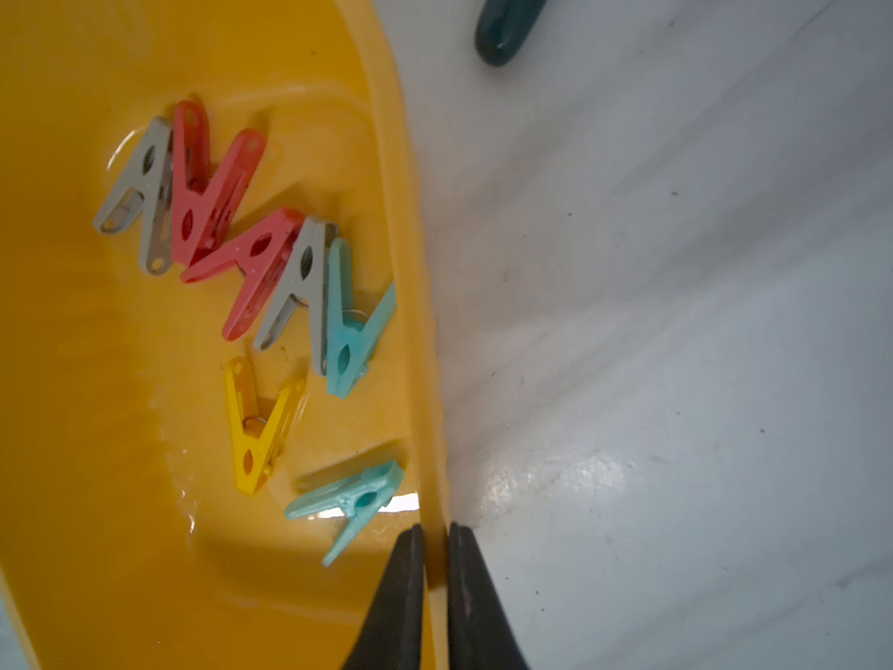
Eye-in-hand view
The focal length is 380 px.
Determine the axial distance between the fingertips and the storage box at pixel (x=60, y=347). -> 73 mm
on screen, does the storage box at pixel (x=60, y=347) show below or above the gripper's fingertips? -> above
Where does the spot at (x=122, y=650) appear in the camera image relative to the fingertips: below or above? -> below
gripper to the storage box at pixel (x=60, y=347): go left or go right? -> left
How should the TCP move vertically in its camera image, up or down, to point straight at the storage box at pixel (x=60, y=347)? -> up
